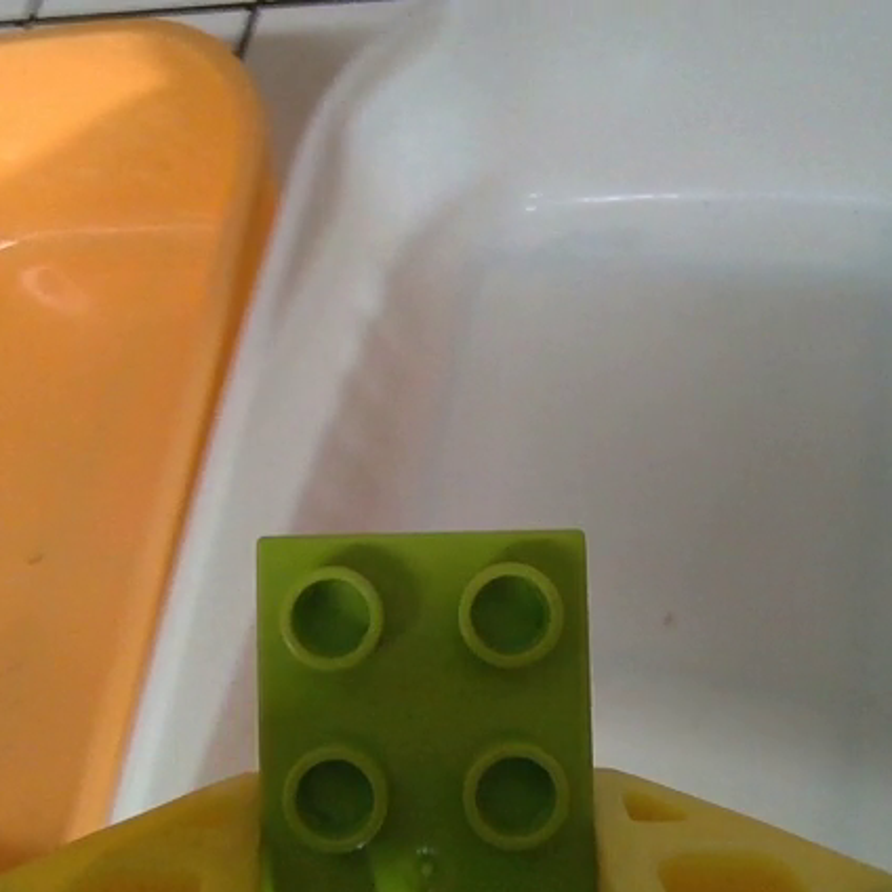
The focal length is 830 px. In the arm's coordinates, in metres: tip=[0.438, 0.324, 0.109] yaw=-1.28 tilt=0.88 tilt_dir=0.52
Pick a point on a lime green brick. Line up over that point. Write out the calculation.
Lime green brick: at (423, 657)
Spot straight below the gripper: (425, 820)
Offset right in the picture ≈ 0.006 m
Offset up in the picture ≈ 0.013 m
Picture right, in the arm's axes = (cos(yaw), sin(yaw)) = (cos(-1.28), sin(-1.28)) = (0.287, -0.958)
Picture up, in the arm's axes = (-sin(yaw), cos(yaw)) = (0.958, 0.287)
Move = offset right × picture right + offset up × picture up = 0.006 × (0.287, -0.958) + 0.013 × (0.958, 0.287) = (0.014, -0.002) m
Target = tip + move = (0.438, 0.324) + (0.014, -0.002) = (0.452, 0.322) m
Distance to move = √(0.014² + (-0.002)²) = 0.014 m
Lined up before the move (within 0.02 m)? 0.014 < 0.02, so yes
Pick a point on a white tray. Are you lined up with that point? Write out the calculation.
White tray: at (699, 282)
Spot straight below the gripper: (425, 820)
Offset right in the picture ≈ 0.049 m
Offset up in the picture ≈ 0.124 m
Picture right, in the arm's axes = (cos(yaw), sin(yaw)) = (cos(-1.28), sin(-1.28)) = (0.287, -0.958)
Picture up, in the arm's axes = (-sin(yaw), cos(yaw)) = (0.958, 0.287)
Move = offset right × picture right + offset up × picture up = 0.049 × (0.287, -0.958) + 0.124 × (0.958, 0.287) = (0.133, -0.011) m
Target = tip + move = (0.438, 0.324) + (0.133, -0.011) = (0.571, 0.313) m
Distance to move = √(0.133² + (-0.011)²) = 0.133 m
Lined up (within 0.02 m)? 0.133 ≥ 0.02, so no
